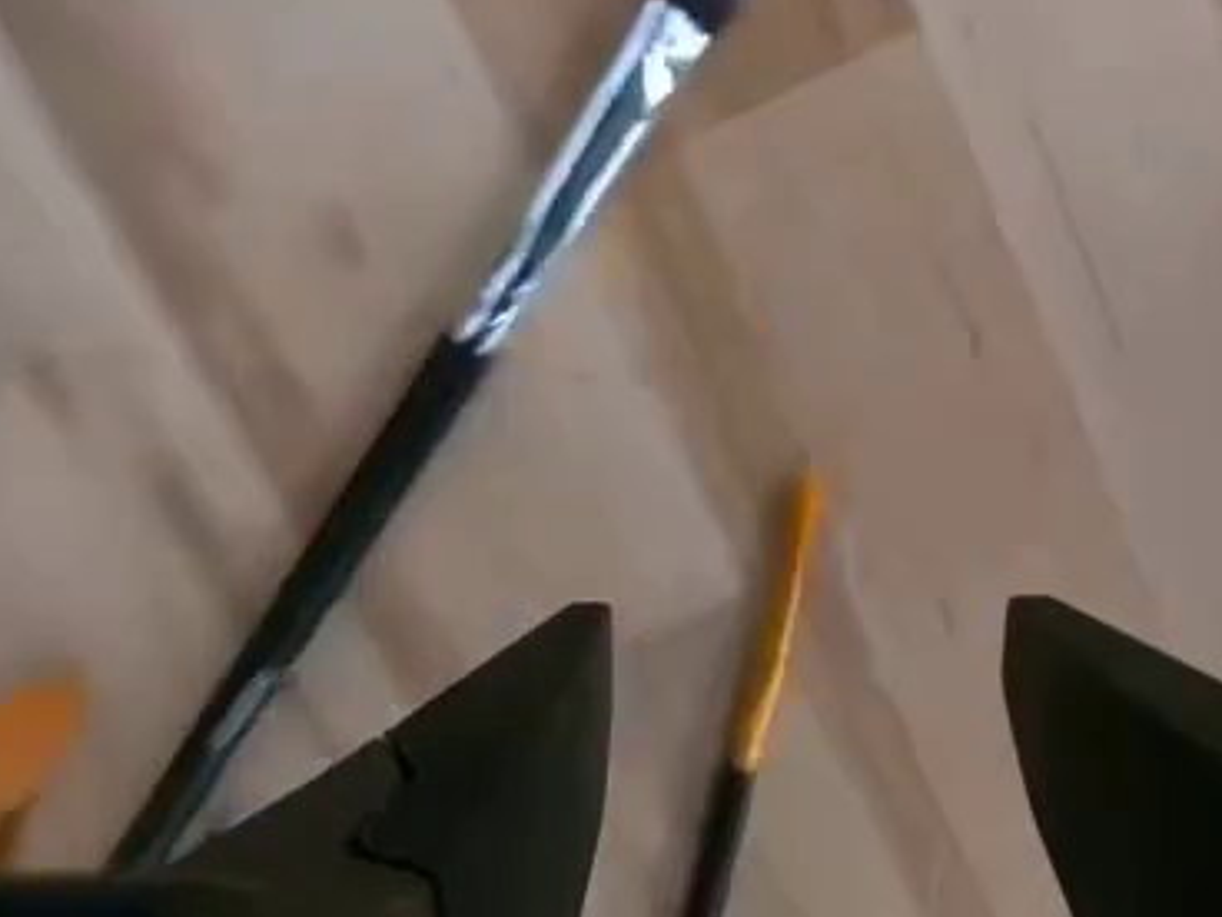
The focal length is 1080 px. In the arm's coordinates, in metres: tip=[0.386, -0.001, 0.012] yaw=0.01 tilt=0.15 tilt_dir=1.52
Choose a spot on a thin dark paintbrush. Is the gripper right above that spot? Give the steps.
Thin dark paintbrush: pixel (775, 649)
Where the gripper would land: (811, 566)
Offset right in the image: about -0.004 m
Offset up in the image: about -0.011 m
Image right, in the arm's axes = (cos(yaw), sin(yaw)) = (cos(0.01), sin(0.01)) = (1.000, 0.010)
Image up, in the arm's axes = (-sin(yaw), cos(yaw)) = (-0.010, 1.000)
Move = offset right * image right + offset up * image up = -0.004 * (1.000, 0.010) + (-0.011) * (-0.010, 1.000) = (-0.004, -0.011) m
Goal = tip + move = (0.386, -0.001) + (-0.004, -0.011) = (0.382, -0.012) m
Length of the move = sqrt((-0.004)^2 + (-0.011)^2) = 0.012 m
Lined up (within 0.02 m)? 0.012 < 0.02, so yes
